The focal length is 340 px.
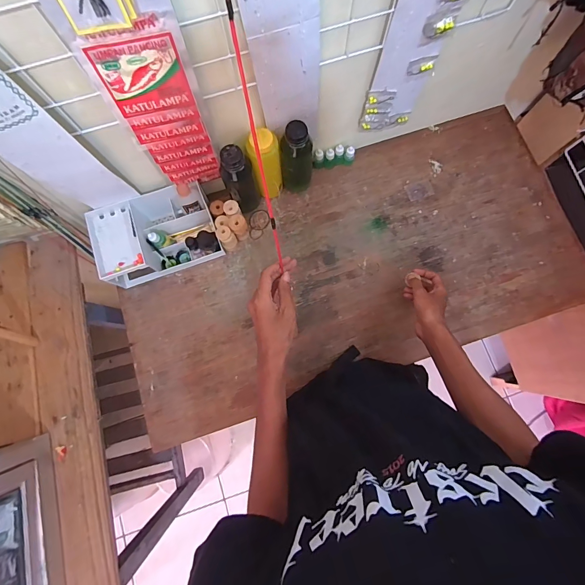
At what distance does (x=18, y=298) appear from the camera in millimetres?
668

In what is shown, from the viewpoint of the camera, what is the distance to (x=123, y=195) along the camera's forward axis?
2.109 feet

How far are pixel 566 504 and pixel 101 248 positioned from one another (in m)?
0.751

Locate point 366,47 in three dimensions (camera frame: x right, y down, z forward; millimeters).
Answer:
(113, -378, 507)

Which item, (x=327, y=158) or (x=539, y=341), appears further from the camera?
(x=539, y=341)

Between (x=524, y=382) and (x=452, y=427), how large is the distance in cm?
100.8

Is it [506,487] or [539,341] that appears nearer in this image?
[506,487]

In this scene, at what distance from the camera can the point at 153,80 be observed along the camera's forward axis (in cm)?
41.8

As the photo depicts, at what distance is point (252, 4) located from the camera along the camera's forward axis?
374mm

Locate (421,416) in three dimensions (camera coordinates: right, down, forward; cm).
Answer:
(15.9, 15.1, 42.8)

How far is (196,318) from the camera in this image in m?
0.730

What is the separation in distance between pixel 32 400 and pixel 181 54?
62.5cm

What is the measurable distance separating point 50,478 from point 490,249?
3.122ft

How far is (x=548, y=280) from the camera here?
2.373 ft

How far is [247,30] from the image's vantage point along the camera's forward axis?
1.337ft

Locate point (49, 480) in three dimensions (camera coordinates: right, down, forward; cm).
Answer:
(-41.0, 31.6, 59.9)

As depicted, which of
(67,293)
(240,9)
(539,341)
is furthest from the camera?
(539,341)

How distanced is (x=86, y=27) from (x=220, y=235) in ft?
1.359

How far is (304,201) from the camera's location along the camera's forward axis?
770 mm

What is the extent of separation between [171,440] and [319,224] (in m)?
0.540

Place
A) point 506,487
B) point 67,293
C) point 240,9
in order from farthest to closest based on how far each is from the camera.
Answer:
point 67,293, point 240,9, point 506,487

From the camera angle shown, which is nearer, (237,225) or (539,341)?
(237,225)

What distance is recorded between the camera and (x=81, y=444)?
62.1 cm
